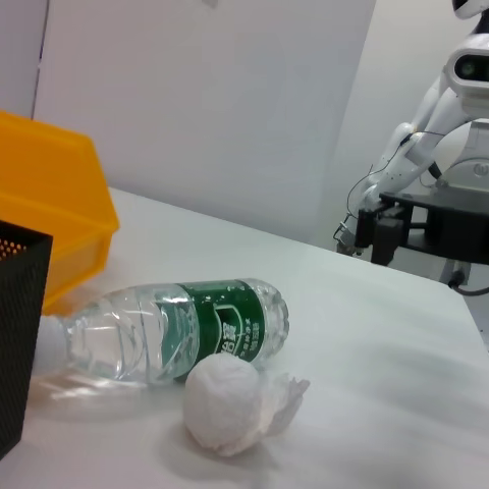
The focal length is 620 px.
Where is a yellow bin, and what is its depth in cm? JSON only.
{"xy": [12, 195], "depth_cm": 48.9}
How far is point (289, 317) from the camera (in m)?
0.556
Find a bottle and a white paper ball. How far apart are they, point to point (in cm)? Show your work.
Bottle: at (180, 330), depth ≈ 37.7 cm
White paper ball: at (231, 402), depth ≈ 32.8 cm
Offset across the image ≈ 4.6 cm
Depth offset = 37.7 − 32.8 = 4.9 cm
Straight-line distance = √(offset across the image² + depth offset²) = √(4.6² + 4.9²) = 6.7 cm
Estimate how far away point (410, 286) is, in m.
0.728
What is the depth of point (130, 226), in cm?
70.5
